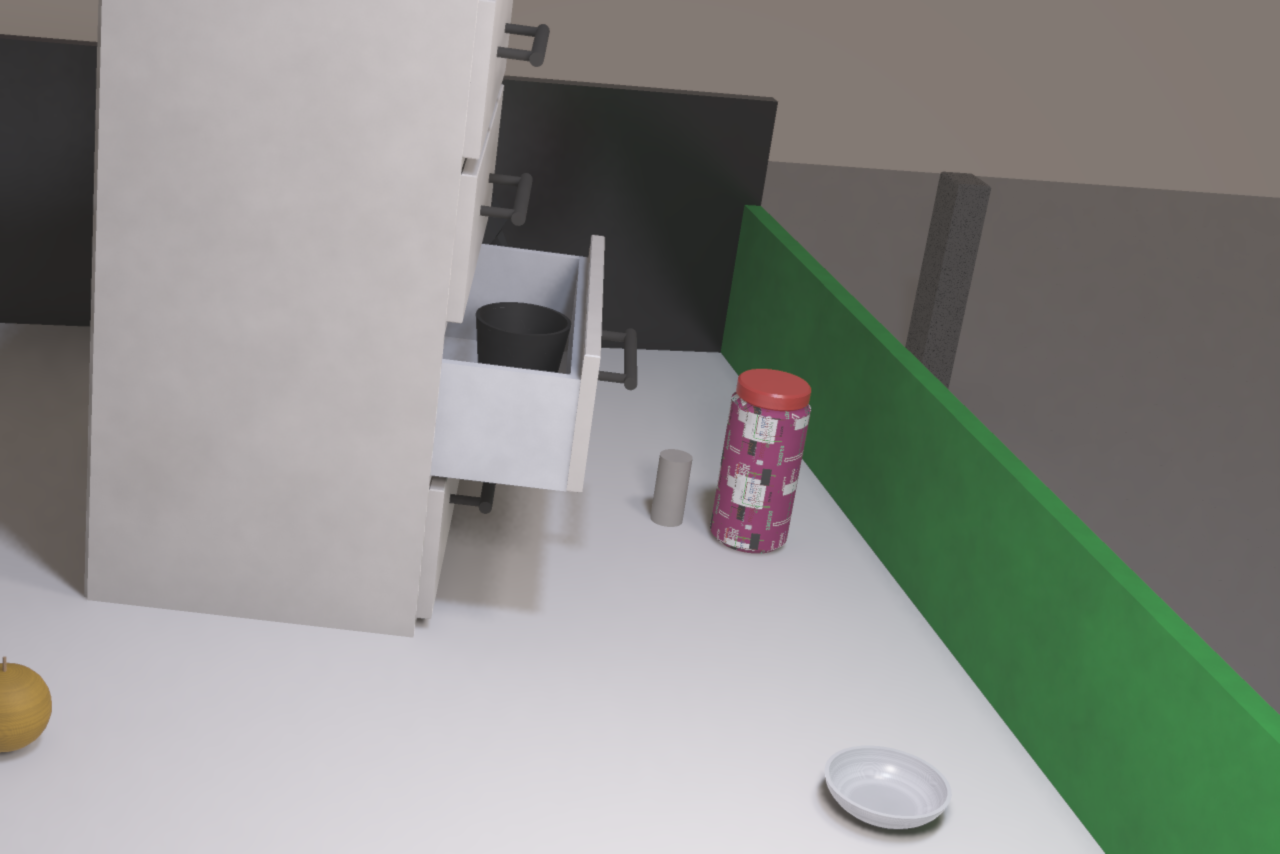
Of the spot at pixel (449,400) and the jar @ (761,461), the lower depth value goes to the spot at pixel (449,400).
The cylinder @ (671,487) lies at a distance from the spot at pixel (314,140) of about 0.52 meters.
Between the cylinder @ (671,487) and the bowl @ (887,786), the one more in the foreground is the bowl.
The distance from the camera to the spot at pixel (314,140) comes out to 1.28 meters.
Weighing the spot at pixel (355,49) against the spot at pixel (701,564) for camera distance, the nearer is the spot at pixel (355,49).
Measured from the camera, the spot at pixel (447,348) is 1.64 meters away.
